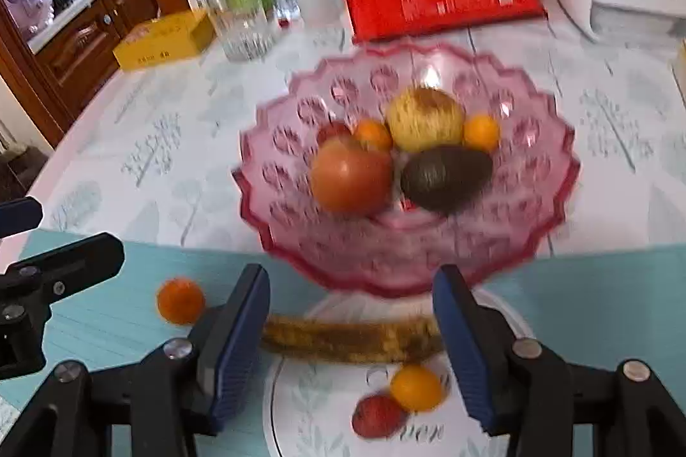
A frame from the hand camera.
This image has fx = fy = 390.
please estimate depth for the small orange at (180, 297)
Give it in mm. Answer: 276 millimeters
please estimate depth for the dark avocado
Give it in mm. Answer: 294 millimeters
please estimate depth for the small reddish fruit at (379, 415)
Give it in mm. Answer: 206 millimeters
